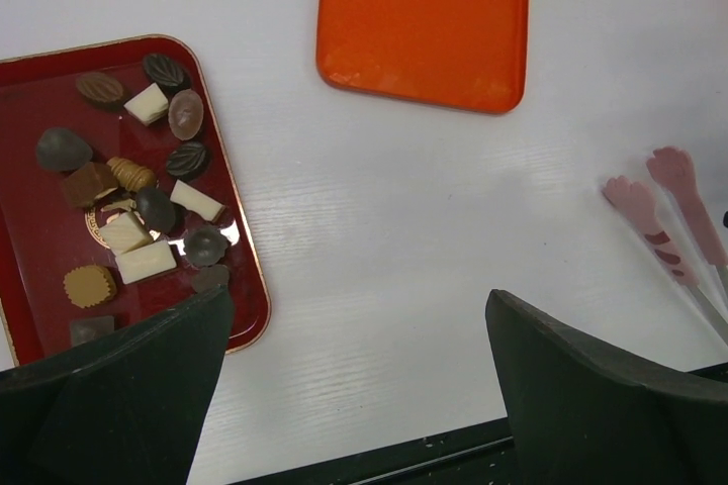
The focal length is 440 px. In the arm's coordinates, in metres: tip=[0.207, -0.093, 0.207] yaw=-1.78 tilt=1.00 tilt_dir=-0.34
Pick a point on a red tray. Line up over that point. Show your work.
Red tray: at (12, 98)
Going straight down, the gripper lands at: (318, 292)
Error right in the image ≈ -0.222 m
Error up in the image ≈ 0.137 m
Image right, in the arm's axes = (cos(yaw), sin(yaw)) = (cos(-1.78), sin(-1.78)) = (-0.208, -0.978)
Image up, in the arm's axes = (-sin(yaw), cos(yaw)) = (0.978, -0.208)
Move = error right * image right + error up * image up = -0.222 * (-0.208, -0.978) + 0.137 * (0.978, -0.208) = (0.180, 0.189) m
Target = tip + move = (0.207, -0.093) + (0.180, 0.189) = (0.387, 0.096) m
Distance to move = sqrt(0.180^2 + 0.189^2) = 0.261 m
Already lined up (within 0.02 m)? 0.261 >= 0.02, so no
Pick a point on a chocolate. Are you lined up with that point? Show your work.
Chocolate: at (63, 151)
Going straight down, the gripper lands at: (318, 292)
Error right in the image ≈ -0.179 m
Error up in the image ≈ 0.095 m
Image right, in the arm's axes = (cos(yaw), sin(yaw)) = (cos(-1.78), sin(-1.78)) = (-0.208, -0.978)
Image up, in the arm's axes = (-sin(yaw), cos(yaw)) = (0.978, -0.208)
Move = error right * image right + error up * image up = -0.179 * (-0.208, -0.978) + 0.095 * (0.978, -0.208) = (0.130, 0.155) m
Target = tip + move = (0.207, -0.093) + (0.130, 0.155) = (0.337, 0.062) m
Distance to move = sqrt(0.130^2 + 0.155^2) = 0.202 m
Lined up (within 0.02 m)? 0.202 >= 0.02, so no
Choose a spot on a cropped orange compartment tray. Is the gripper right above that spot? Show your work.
Cropped orange compartment tray: at (426, 51)
Going straight down, the gripper lands at: (318, 292)
Error right in the image ≈ 0.088 m
Error up in the image ≈ 0.211 m
Image right, in the arm's axes = (cos(yaw), sin(yaw)) = (cos(-1.78), sin(-1.78)) = (-0.208, -0.978)
Image up, in the arm's axes = (-sin(yaw), cos(yaw)) = (0.978, -0.208)
Move = error right * image right + error up * image up = 0.088 * (-0.208, -0.978) + 0.211 * (0.978, -0.208) = (0.188, -0.130) m
Target = tip + move = (0.207, -0.093) + (0.188, -0.130) = (0.395, -0.223) m
Distance to move = sqrt(0.188^2 + (-0.130)^2) = 0.229 m
Lined up (within 0.02 m)? 0.229 >= 0.02, so no
